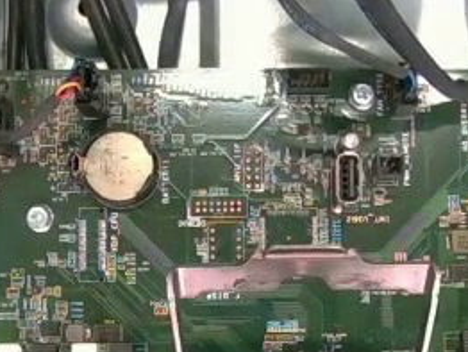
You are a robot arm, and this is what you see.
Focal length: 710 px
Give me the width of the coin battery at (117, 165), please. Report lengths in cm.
Roughly 2.4 centimeters.
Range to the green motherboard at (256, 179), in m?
The depth is 0.209 meters.
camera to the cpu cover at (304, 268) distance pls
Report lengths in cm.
19.5 centimeters or so.
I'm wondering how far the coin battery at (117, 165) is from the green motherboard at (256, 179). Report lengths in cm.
About 4.0 centimeters.
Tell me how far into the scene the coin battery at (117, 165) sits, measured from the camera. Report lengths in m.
Maybe 0.202 meters.
